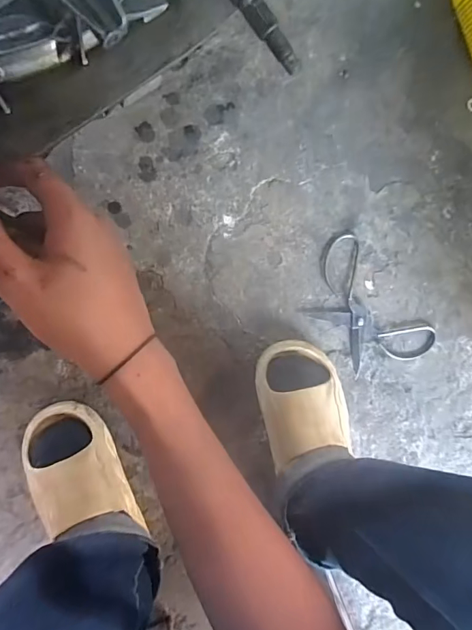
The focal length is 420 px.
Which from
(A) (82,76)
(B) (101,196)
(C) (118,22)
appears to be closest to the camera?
(C) (118,22)

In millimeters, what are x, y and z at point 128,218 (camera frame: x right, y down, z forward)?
(-135, -122, 520)

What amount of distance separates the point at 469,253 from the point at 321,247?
0.211 m

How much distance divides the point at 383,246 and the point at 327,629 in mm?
448

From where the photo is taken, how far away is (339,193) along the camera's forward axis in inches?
22.11

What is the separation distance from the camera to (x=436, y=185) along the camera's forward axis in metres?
0.577

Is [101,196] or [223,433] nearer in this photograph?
[101,196]

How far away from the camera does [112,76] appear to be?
0.315 metres

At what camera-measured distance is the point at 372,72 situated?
1.792 feet

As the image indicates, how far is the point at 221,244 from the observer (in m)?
0.547

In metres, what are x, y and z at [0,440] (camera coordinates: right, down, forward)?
(-0.302, 0.159, 0.536)

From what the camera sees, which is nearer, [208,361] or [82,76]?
[82,76]

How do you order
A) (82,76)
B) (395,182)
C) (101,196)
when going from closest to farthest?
(82,76) → (101,196) → (395,182)

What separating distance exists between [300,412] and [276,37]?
397 millimetres

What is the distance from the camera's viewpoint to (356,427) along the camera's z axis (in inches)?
23.74

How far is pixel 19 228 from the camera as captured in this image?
246 millimetres

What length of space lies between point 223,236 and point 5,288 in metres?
0.357

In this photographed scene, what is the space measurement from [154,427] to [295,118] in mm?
451

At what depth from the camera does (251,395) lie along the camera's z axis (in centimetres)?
57.1

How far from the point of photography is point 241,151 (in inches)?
20.93

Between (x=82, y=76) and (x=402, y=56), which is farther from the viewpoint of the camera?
(x=402, y=56)

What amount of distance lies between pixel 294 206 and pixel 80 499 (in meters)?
0.443

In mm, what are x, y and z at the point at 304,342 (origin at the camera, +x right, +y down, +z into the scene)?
(90, 34, 558)
